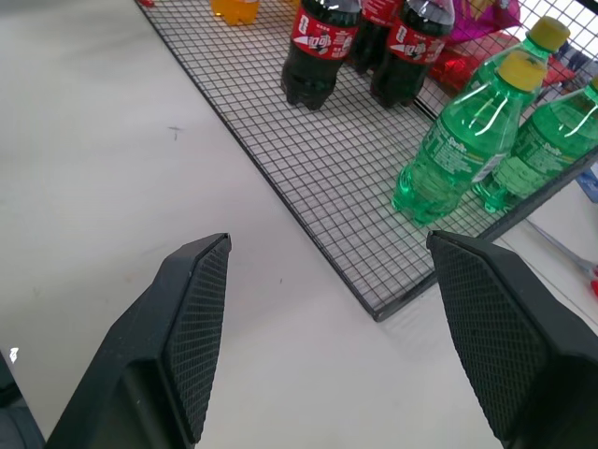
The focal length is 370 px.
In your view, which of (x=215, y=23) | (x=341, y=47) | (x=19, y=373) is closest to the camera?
(x=19, y=373)

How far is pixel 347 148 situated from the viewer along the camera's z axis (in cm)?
40.9

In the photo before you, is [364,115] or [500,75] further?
[364,115]

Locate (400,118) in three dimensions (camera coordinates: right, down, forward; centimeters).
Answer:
(13.5, -13.4, 47.1)

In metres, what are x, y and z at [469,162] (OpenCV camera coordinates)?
(0.139, -0.048, 0.292)

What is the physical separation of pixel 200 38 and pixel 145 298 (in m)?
0.46

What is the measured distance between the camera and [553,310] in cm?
6.4

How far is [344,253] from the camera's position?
1.069 ft

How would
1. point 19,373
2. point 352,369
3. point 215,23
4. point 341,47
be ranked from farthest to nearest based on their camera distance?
point 215,23, point 341,47, point 352,369, point 19,373

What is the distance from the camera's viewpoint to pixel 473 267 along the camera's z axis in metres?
0.08

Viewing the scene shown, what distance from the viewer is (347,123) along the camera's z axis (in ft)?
1.43

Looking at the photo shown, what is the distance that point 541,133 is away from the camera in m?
0.33

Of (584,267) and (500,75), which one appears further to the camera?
(584,267)

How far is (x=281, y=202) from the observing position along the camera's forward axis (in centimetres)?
34.1

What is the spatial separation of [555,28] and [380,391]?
31.5 cm

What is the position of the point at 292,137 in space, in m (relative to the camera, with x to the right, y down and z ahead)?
(-0.002, -0.092, 0.395)

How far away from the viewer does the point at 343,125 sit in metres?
0.43

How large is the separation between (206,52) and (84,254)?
0.29 metres

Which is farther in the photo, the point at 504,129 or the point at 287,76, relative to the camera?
the point at 287,76

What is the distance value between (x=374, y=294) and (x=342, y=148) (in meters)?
0.17

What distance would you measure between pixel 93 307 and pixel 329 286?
6.83 inches

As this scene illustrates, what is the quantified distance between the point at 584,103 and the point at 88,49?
0.48 metres

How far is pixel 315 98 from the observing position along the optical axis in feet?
1.34
